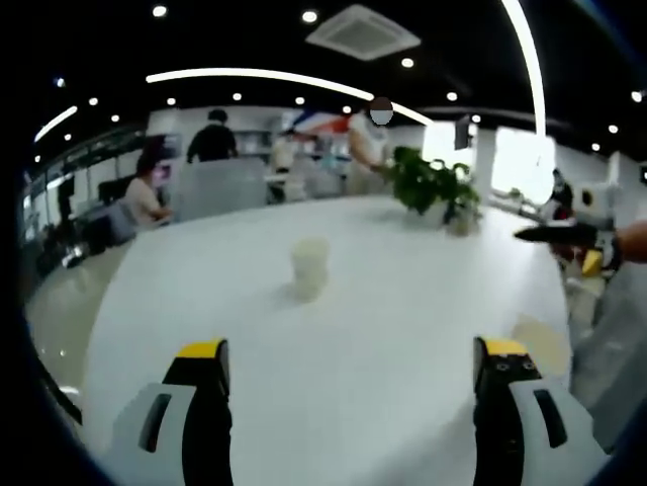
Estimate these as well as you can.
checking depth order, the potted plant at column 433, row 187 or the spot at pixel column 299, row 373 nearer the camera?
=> The spot at pixel column 299, row 373.
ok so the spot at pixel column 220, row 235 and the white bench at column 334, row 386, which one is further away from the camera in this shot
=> The spot at pixel column 220, row 235 lies farther out.
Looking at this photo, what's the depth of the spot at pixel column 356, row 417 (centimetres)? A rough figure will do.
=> It's about 17 centimetres away.
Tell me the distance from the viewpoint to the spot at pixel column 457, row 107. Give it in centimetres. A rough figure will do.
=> Its depth is about 365 centimetres.
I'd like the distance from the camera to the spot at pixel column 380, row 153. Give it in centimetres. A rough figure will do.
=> It's about 155 centimetres away.
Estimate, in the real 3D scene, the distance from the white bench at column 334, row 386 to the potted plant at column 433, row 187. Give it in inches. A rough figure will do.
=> Close to 28 inches.
